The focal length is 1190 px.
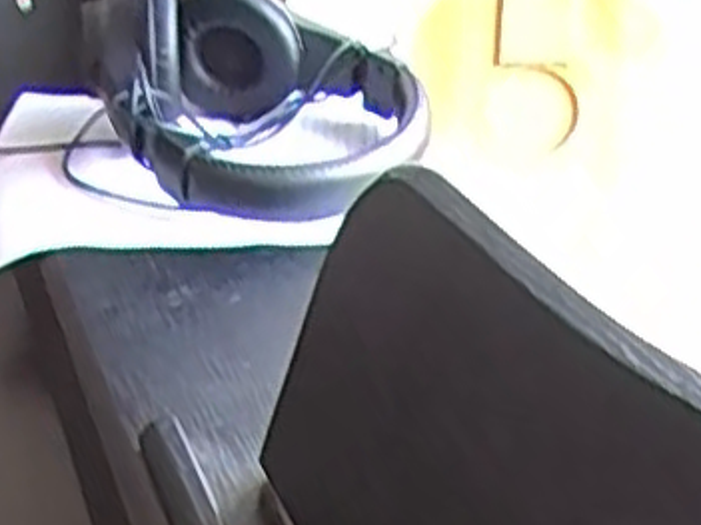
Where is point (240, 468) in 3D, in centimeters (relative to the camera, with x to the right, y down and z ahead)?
(-3.9, 7.4, 42.4)

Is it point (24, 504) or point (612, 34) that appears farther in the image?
point (612, 34)

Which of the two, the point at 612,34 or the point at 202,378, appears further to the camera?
the point at 612,34

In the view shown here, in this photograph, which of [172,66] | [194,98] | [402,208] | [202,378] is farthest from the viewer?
[194,98]

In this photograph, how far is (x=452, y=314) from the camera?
0.339m

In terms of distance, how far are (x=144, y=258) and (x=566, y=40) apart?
0.964 feet

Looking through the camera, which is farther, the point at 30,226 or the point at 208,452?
the point at 30,226

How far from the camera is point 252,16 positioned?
72.9cm

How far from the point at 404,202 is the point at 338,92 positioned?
0.380m

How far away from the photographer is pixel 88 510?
481mm

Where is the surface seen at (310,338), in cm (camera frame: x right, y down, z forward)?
(-1.4, 2.6, 40.2)

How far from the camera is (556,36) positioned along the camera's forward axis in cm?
71.4

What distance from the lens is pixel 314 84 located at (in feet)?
2.375

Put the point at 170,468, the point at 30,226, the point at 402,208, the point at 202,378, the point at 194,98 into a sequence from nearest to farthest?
the point at 402,208
the point at 170,468
the point at 202,378
the point at 30,226
the point at 194,98

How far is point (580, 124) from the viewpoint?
710mm

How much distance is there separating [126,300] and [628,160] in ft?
1.070

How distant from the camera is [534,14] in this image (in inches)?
28.17

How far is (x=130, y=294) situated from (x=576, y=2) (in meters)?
0.333

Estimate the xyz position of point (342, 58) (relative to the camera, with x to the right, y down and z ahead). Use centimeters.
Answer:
(-0.5, -12.1, 70.4)

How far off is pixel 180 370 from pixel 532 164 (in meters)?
0.313

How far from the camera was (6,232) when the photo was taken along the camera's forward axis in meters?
0.612

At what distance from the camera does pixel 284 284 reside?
1.729 ft

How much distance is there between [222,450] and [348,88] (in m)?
0.330
